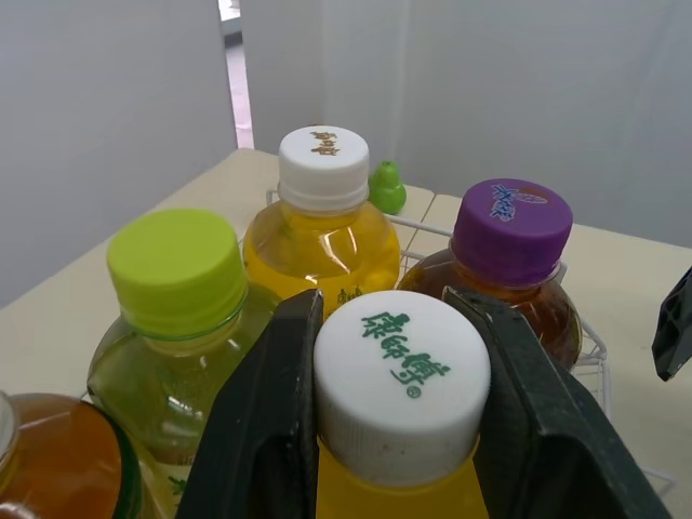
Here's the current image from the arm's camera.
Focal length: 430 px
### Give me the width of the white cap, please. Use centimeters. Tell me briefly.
About 3.0 centimetres, judging by the image.

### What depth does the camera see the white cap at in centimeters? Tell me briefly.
Roughly 13.8 centimetres.

